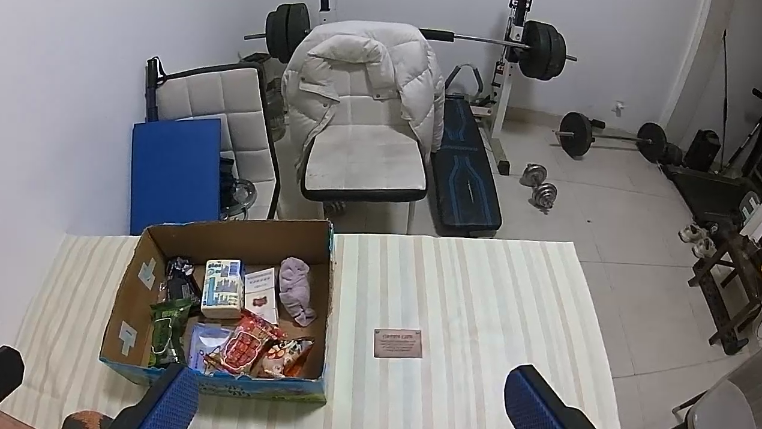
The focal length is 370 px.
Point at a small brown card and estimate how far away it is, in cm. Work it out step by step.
Location: (398, 343)
Opposite edges: (374, 343), (422, 343)
Size in pixels = 422 − 374 = 48 px
True size ≈ 7.5 cm
Depth = focal length × true size / size in pixels = 370 × 7.5 / 48 = 57.8 cm
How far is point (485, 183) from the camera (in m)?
1.613
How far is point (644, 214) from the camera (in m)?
1.702
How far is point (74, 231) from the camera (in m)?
0.760
